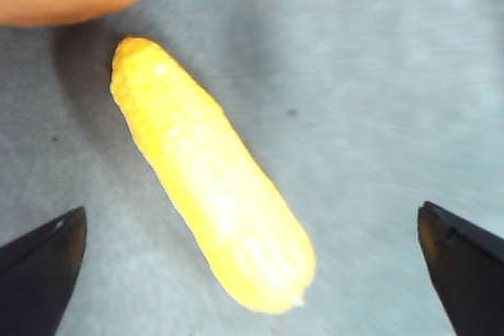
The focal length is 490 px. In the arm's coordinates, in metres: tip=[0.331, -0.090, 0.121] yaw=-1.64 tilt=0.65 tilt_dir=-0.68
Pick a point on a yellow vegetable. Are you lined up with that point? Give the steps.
Yellow vegetable: pixel (208, 170)
Spot straight below the gripper: (176, 215)
Gap right in the image ≈ 0.009 m
Gap up in the image ≈ 0.019 m
Image right, in the arm's axes = (cos(yaw), sin(yaw)) = (cos(-1.64), sin(-1.64)) = (-0.069, -0.998)
Image up, in the arm's axes = (-sin(yaw), cos(yaw)) = (0.998, -0.069)
Move = gap right × image right + gap up × image up = 0.009 × (-0.069, -0.998) + 0.019 × (0.998, -0.069) = (0.018, -0.010) m
Target = tip + move = (0.331, -0.090) + (0.018, -0.010) = (0.349, -0.100) m
Distance to move = √(0.018² + (-0.010)²) = 0.021 m
Lined up (within 0.02 m)? 0.021 ≥ 0.02, so no
